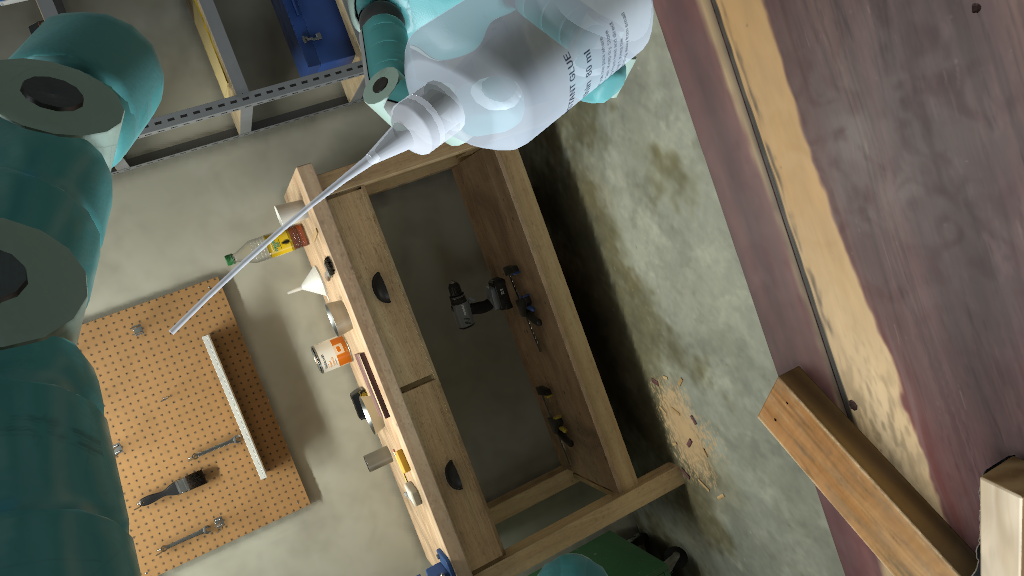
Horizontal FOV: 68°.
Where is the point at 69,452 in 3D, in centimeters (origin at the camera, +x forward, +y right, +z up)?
(6.2, -3.6, -1.3)

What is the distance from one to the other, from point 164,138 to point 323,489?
1.398m

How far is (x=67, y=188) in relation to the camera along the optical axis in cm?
8.5

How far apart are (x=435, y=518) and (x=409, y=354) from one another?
51.5 centimetres

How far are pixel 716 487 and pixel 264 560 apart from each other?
1635 mm

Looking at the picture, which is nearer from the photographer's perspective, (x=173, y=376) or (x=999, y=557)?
(x=999, y=557)

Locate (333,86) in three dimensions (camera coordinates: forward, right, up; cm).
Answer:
(292.2, -68.1, 76.9)

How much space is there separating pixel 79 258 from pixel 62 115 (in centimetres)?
2.2

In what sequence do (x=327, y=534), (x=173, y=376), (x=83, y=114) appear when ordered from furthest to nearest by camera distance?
(x=327, y=534) > (x=173, y=376) > (x=83, y=114)

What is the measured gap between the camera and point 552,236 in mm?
2994

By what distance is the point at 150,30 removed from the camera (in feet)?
8.894

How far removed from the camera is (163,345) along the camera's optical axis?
2677 mm

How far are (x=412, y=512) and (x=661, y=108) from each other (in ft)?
5.660

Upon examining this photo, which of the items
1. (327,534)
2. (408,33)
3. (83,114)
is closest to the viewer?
(83,114)

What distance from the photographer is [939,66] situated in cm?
47.3

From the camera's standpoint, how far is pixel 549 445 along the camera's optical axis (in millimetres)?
3184

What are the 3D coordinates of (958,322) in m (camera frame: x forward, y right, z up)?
(0.529, 0.308, -0.024)

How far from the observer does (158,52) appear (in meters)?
2.718

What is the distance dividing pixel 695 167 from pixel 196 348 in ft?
5.992

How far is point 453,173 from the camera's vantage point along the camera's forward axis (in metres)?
3.010

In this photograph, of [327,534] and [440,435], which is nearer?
[440,435]

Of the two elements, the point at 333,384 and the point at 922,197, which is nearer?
the point at 922,197

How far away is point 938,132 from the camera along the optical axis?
1.607 feet
